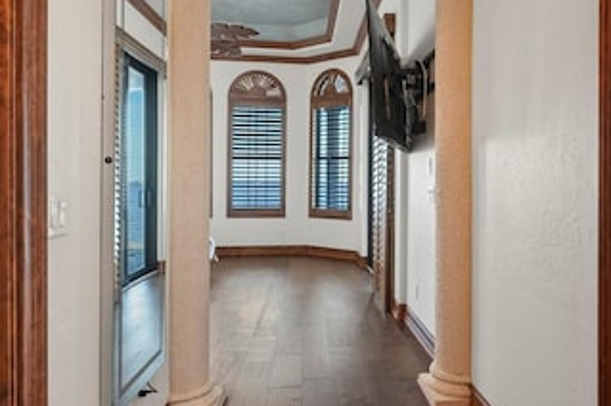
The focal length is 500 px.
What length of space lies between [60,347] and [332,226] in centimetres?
681

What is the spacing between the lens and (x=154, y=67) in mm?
2299

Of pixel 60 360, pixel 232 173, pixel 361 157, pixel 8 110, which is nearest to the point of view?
pixel 8 110

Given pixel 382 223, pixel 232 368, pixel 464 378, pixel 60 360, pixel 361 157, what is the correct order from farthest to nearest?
pixel 361 157
pixel 382 223
pixel 232 368
pixel 464 378
pixel 60 360

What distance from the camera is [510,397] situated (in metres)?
2.17

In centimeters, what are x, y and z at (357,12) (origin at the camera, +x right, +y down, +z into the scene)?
(70, -244, 631)

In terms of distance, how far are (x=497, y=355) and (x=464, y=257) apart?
58 centimetres

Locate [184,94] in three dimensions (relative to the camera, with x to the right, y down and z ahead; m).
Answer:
(-0.57, -0.54, 2.64)

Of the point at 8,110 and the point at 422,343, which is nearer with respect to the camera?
the point at 8,110

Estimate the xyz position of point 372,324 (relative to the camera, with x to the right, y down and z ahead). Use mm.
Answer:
(619, 1054, 4415)

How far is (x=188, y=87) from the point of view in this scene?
2640mm

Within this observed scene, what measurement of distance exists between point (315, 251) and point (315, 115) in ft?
7.47

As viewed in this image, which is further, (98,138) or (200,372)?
(200,372)

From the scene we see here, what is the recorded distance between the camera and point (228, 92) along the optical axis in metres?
8.79

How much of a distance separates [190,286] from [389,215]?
2.47 meters

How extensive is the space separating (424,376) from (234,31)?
4593mm

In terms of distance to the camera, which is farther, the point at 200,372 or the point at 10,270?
the point at 200,372

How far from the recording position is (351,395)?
2.99m

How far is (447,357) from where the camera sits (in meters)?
2.76

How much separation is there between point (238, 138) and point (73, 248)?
23.9 ft

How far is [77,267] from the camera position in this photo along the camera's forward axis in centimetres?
166

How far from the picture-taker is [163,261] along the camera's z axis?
2546 mm

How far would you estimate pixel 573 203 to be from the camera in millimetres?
1619
